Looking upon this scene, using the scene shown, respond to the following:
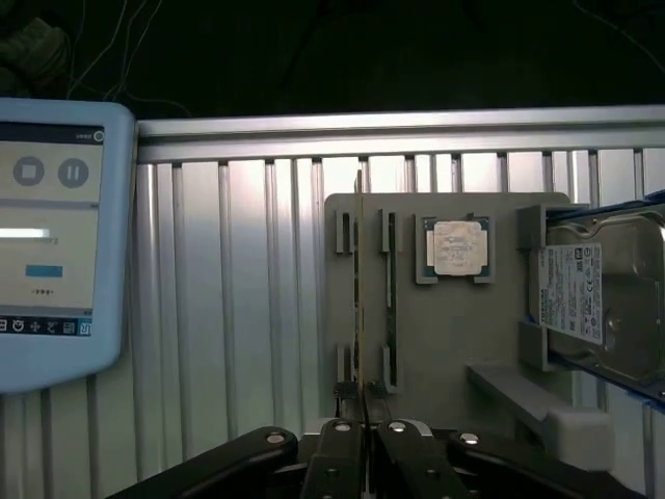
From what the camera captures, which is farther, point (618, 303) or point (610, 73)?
point (610, 73)

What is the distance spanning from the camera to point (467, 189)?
34.6cm

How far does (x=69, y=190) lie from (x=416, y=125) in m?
0.284

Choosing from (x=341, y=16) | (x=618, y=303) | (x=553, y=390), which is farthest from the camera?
(x=341, y=16)

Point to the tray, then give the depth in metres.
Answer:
(467, 343), 0.338 metres

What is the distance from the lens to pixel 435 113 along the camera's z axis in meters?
0.348

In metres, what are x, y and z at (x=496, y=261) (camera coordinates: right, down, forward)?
(0.137, 0.006, 0.339)

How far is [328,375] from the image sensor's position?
0.341 meters

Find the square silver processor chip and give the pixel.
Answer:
(458,247)

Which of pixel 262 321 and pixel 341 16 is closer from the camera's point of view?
pixel 262 321

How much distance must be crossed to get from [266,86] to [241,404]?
3.333 ft

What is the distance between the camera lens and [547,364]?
0.302 metres

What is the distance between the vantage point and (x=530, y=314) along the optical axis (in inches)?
13.27

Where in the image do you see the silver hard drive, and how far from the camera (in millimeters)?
[597,292], 246 millimeters

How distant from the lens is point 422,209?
33.9cm

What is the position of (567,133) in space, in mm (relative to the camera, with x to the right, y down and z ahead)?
(205, -105, 351)

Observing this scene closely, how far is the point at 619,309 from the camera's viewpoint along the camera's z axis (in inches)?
8.98

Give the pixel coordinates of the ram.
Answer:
(358, 300)

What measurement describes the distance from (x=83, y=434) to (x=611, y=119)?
1.731 feet

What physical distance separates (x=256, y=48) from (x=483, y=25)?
2.156 feet

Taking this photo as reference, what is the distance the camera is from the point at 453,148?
34.9 centimetres
